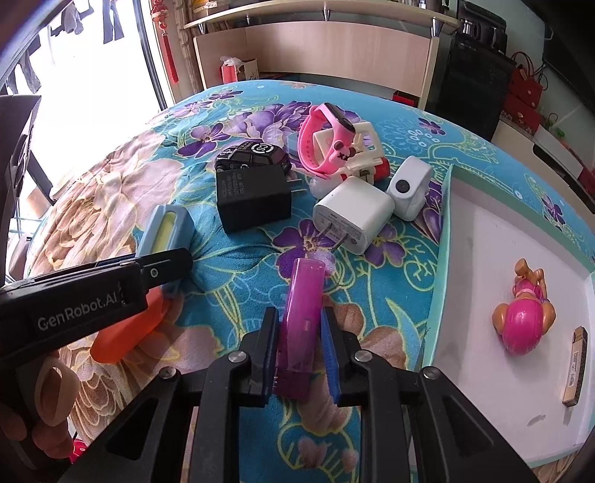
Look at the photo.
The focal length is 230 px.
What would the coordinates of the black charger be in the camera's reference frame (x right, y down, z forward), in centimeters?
-2.8, -3.8, 14.4
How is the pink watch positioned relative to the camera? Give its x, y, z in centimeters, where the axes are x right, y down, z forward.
3.2, -8.4, 13.6
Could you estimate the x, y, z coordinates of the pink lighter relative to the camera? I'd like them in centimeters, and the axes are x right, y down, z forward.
0.2, 3.7, 11.6
